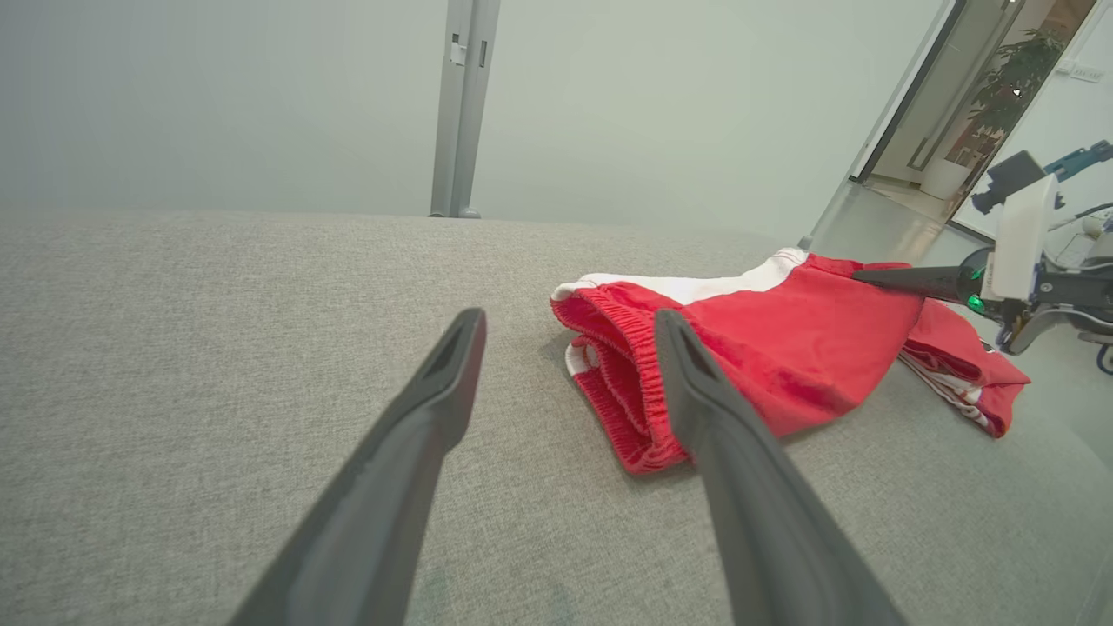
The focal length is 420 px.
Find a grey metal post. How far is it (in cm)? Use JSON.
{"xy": [463, 105], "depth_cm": 64.4}
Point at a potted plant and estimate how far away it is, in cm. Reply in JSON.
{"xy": [1009, 82], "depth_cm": 289.3}
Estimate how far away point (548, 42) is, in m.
0.641
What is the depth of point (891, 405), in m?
0.322
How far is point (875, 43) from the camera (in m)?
0.875
